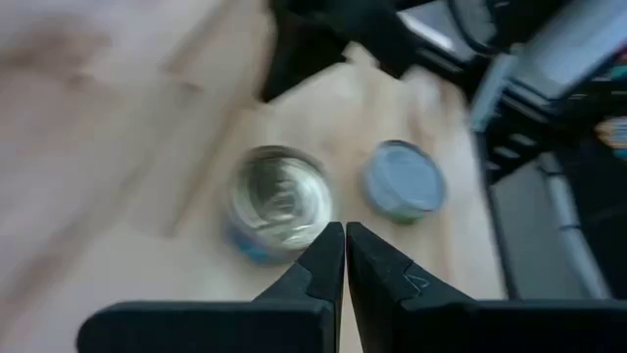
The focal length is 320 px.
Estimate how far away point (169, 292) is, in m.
0.204
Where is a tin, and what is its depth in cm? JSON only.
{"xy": [279, 199], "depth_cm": 22.9}
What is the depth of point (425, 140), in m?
0.429
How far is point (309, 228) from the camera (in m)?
0.226
